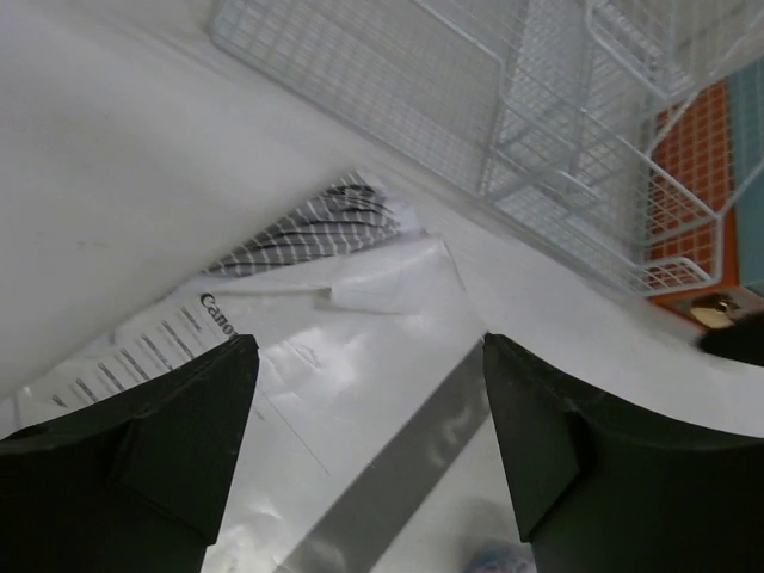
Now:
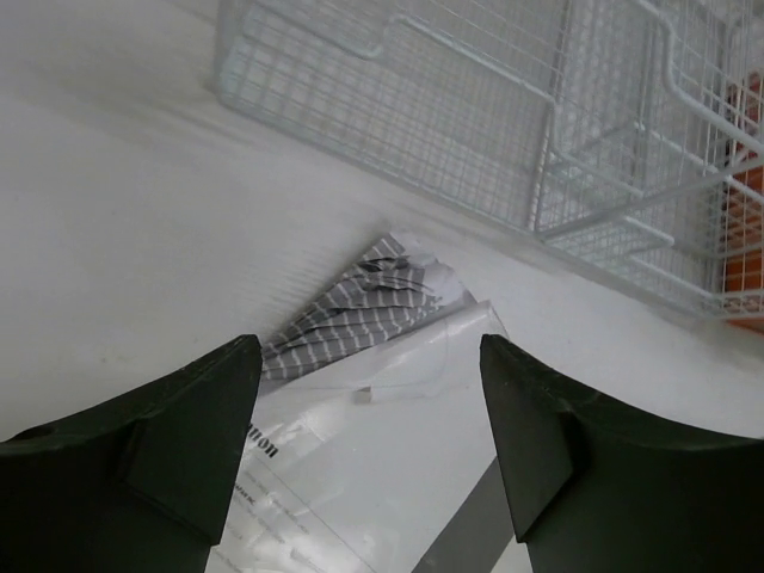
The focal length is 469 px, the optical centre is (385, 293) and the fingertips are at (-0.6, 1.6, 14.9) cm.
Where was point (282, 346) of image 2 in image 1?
[252, 245]
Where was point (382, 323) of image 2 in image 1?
[345, 235]
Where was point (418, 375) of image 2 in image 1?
[376, 289]
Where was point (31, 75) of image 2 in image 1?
out of view
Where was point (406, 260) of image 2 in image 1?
[370, 190]
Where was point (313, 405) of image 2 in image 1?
[278, 299]
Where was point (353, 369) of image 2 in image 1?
[317, 272]
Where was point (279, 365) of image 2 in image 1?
[249, 260]
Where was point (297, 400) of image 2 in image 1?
[263, 293]
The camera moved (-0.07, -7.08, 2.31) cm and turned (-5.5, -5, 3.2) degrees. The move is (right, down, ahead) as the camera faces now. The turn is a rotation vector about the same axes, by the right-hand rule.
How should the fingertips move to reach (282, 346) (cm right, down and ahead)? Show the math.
Same point in image 1: (252, 245)
Lens distortion: small
Corrected for the turn = (252, 245) rotated by (5.5, 5, -3.2) degrees = (290, 207)
Parallax in y = 207 - 346 = -139 px
Pixels from centre = 207 - 293 = -86 px
Depth = (focal length · move down - pixels from centre · move ahead) / parallax = (469 · (-7.08) - (-86) · 2.31) / (-139) = (-3320.52 - (-198.66)) / (-139) = -3121.86 / (-139) = 22.5 cm
Right of the camera = (x - centre x) · depth / focal length = (282 - 385) · 22.5 / 469 = -4.9 cm
Down from the camera = (y - centre y) · depth / focal length = (346 - 293) · 22.5 / 469 = 2.5 cm
From the fingertips = (right, down, depth) - fingertips = (-4.9, 2.5, 22.5) - (-0.6, 1.6, 14.9) = (-4.3, 0.9, 7.6) cm
Between the fingers? no
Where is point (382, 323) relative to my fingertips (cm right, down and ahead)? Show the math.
Same point in image 1: (345, 235)
Lens distortion: small
Corrected for the turn = (345, 235) rotated by (5.5, 5, -3.2) degrees = (381, 190)
Parallax in y = 190 - 323 = -133 px
Pixels from centre = 190 - 293 = -103 px
Depth = (focal length · move down - pixels from centre · move ahead) / parallax = (469 · (-7.08) - (-103) · 2.31) / (-133) = (-3320.52 - (-237.93)) / (-133) = -3082.59 / (-133) = 23.2 cm
Right of the camera = (x - centre x) · depth / focal length = (382 - 385) · 23.2 / 469 = -0.1 cm
Down from the camera = (y - centre y) · depth / focal length = (323 - 293) · 23.2 / 469 = 1.5 cm
From the fingertips = (right, down, depth) - fingertips = (-0.1, 1.5, 23.2) - (-0.6, 1.6, 14.9) = (0.5, -0.1, 8.3) cm
Between the fingers? no
